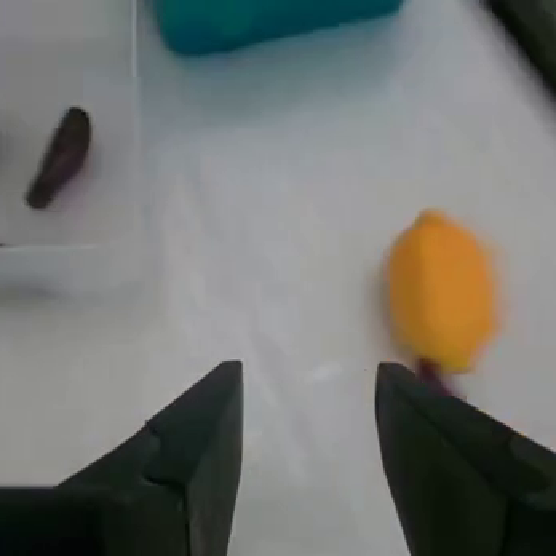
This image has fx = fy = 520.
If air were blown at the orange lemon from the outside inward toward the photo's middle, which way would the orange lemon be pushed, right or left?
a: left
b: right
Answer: a: left
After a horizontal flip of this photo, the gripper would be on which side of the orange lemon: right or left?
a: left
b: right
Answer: b: right
